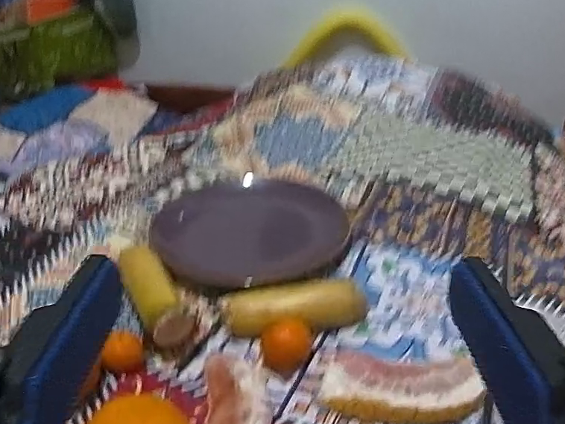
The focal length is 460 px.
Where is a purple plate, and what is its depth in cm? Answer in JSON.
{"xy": [227, 236], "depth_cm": 44.4}
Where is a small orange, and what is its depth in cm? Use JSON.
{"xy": [289, 337], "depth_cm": 29.3}
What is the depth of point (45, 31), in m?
1.474
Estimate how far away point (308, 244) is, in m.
0.426
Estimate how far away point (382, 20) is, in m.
1.520
